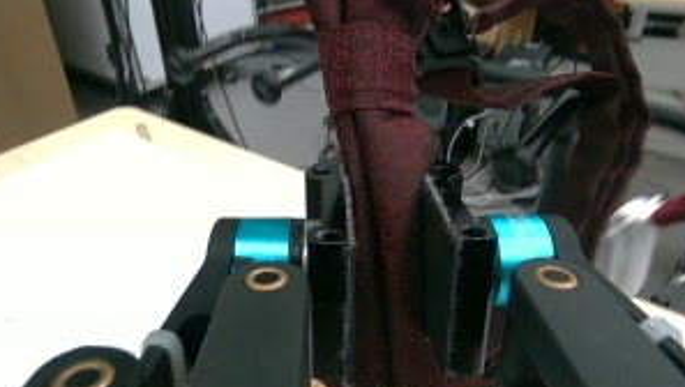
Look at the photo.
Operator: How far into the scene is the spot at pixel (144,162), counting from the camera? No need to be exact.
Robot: 50cm.
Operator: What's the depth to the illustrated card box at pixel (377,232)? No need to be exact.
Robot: Illustrated card box not found.
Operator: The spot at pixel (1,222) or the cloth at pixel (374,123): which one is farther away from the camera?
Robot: The spot at pixel (1,222).
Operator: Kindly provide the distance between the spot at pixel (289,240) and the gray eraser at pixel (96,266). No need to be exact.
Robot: Not found.
